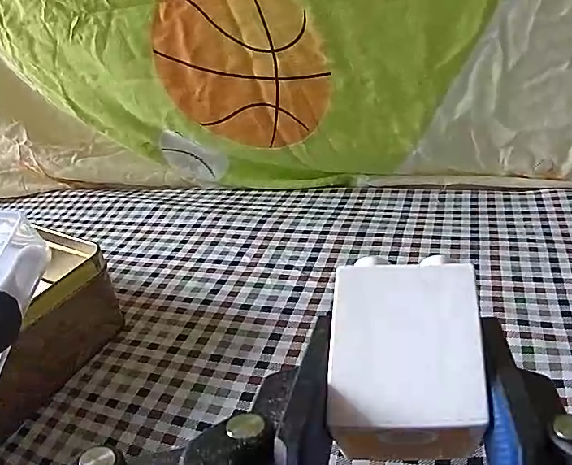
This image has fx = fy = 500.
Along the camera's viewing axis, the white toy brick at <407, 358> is 9.5 centimeters out.
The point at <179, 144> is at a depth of 45.7 centimeters.
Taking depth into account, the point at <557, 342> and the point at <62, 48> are 47.2 centimeters apart.
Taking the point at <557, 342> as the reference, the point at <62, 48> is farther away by 19.1 centimeters.
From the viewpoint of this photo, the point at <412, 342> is 9.7 centimeters away.
